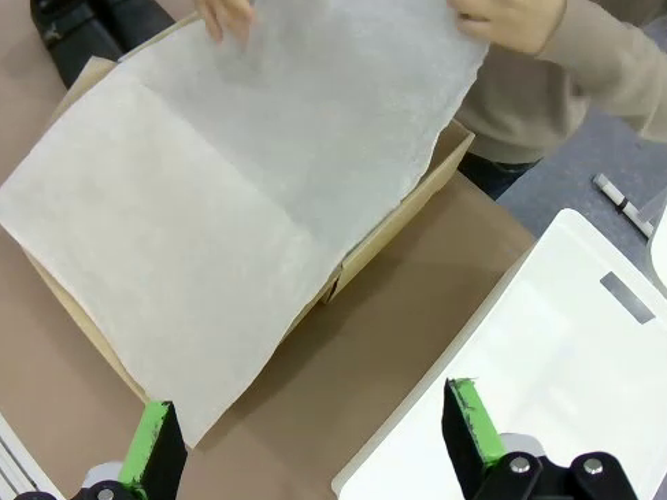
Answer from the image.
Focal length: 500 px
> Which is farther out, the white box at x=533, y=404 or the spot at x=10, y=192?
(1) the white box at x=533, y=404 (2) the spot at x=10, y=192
(1) the white box at x=533, y=404
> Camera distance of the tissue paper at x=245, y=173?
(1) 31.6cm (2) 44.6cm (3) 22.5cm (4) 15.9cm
(2) 44.6cm
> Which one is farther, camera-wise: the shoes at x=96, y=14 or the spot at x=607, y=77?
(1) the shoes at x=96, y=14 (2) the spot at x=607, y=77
(1) the shoes at x=96, y=14
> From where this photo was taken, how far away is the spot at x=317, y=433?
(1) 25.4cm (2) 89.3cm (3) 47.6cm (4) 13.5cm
(3) 47.6cm
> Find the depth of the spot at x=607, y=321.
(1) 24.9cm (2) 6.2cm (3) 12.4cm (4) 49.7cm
(4) 49.7cm
